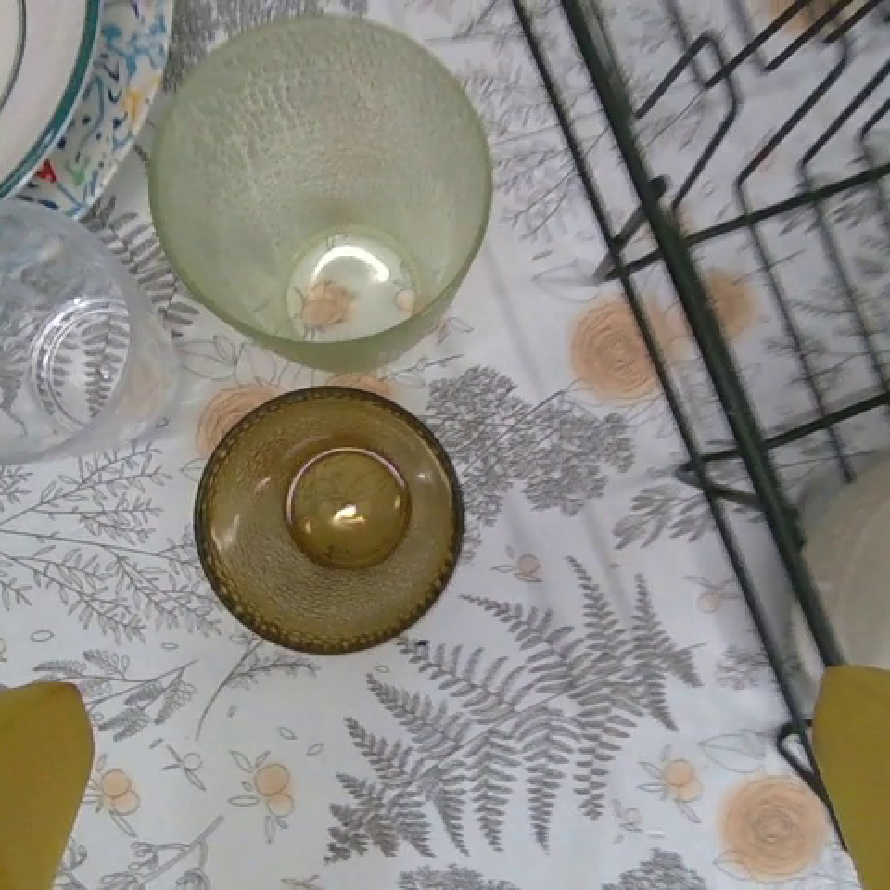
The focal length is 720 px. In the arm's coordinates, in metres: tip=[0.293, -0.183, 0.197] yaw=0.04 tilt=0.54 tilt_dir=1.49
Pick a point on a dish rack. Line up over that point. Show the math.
Dish rack: pixel (885, 101)
Going straight down, the gripper lands at: (416, 603)
Offset right in the image ≈ 0.197 m
Offset up in the image ≈ 0.189 m
Image right, in the arm's axes = (cos(yaw), sin(yaw)) = (cos(0.04), sin(0.04)) = (0.999, 0.040)
Image up, in the arm's axes = (-sin(yaw), cos(yaw)) = (-0.040, 0.999)
Move = offset right × image right + offset up × image up = 0.197 × (0.999, 0.040) + 0.189 × (-0.040, 0.999) = (0.189, 0.197) m
Goal = tip + move = (0.293, -0.183) + (0.189, 0.197) = (0.482, 0.014) m
Length of the move = √(0.189² + 0.197²) = 0.273 m
Lined up already (within 0.02 m)? 0.273 ≥ 0.02, so no
